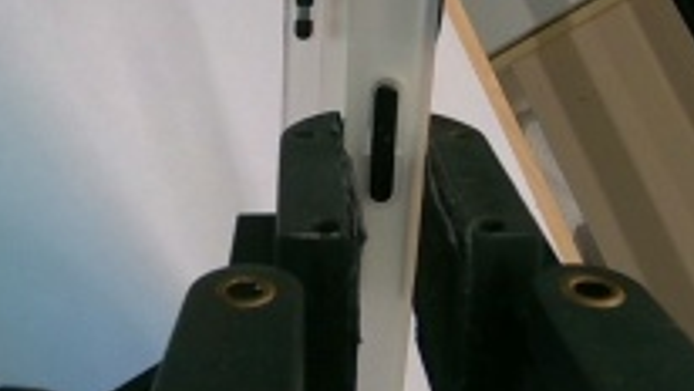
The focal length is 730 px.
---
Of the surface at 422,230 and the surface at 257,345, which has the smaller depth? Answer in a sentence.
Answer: The surface at 257,345 sits closer.
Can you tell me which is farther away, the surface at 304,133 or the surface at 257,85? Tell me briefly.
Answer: the surface at 257,85
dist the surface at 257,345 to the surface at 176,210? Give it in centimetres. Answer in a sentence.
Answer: It's about 15.9 cm.
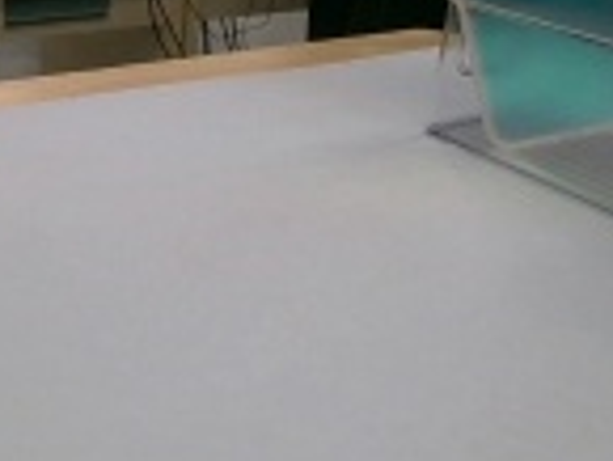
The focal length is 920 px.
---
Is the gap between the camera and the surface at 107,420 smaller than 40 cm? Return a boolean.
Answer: True
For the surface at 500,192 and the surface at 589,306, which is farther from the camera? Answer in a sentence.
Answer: The surface at 500,192 is the more distant one.
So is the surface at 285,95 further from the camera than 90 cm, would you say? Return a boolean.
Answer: False
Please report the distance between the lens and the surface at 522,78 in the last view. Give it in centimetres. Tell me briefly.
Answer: 46.8 cm.
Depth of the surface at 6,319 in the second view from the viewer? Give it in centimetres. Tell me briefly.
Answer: About 28.6 cm.
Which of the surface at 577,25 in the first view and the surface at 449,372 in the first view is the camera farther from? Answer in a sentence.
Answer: The more distant is the surface at 577,25 in the first view.
